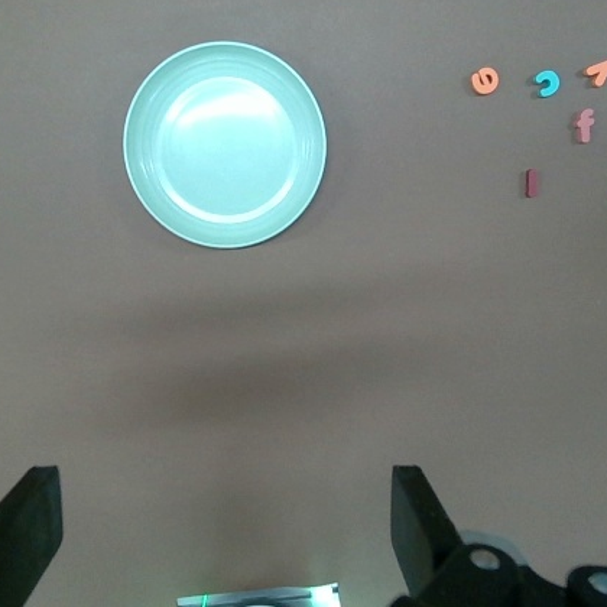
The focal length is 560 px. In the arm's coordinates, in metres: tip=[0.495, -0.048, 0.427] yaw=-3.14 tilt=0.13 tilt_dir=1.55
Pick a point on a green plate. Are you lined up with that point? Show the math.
Green plate: at (224, 133)
Spot straight below the gripper: (254, 240)
Gap right in the picture ≈ -0.028 m
Gap up in the picture ≈ 0.105 m
Picture right, in the arm's axes = (cos(yaw), sin(yaw)) = (cos(-3.14), sin(-3.14)) = (-1.000, -0.002)
Picture up, in the arm's axes = (-sin(yaw), cos(yaw)) = (0.002, -1.000)
Move = gap right × picture right + gap up × picture up = -0.028 × (-1.000, -0.002) + 0.105 × (0.002, -1.000) = (0.028, -0.105) m
Goal = tip + move = (0.495, -0.048) + (0.028, -0.105) = (0.523, -0.153) m
Distance to move = √(0.028² + (-0.105)²) = 0.109 m
Lined up (within 0.02 m)? 0.109 ≥ 0.02, so no
